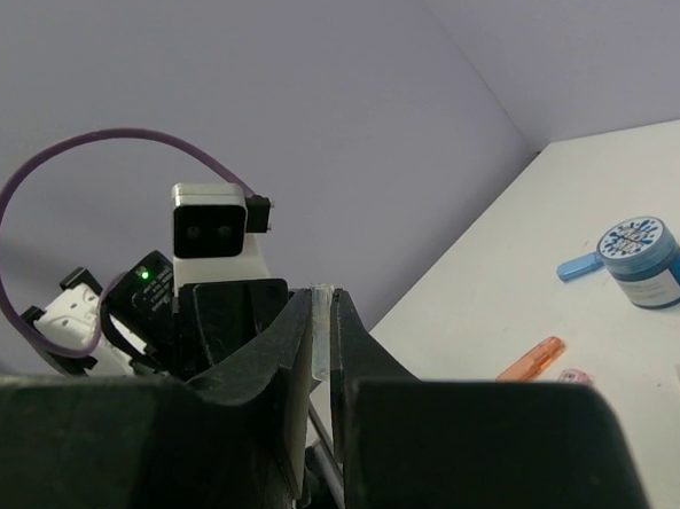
1. How much distance lies between point column 395, row 393 and point column 270, row 457, point to point, in cm?
approx. 3.2 cm
2. distance camera point column 395, row 393
Answer in cm.
approx. 3.4 cm
3. How far from point column 356, row 337 is point column 536, row 304, in cm?
approx. 53.4 cm
